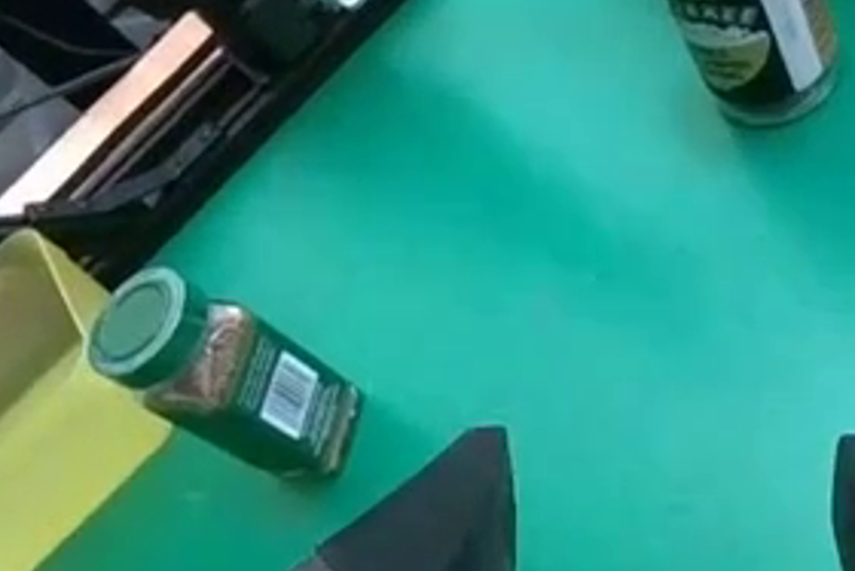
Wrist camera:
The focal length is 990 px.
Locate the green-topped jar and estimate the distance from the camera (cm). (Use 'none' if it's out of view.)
(221, 370), 36cm
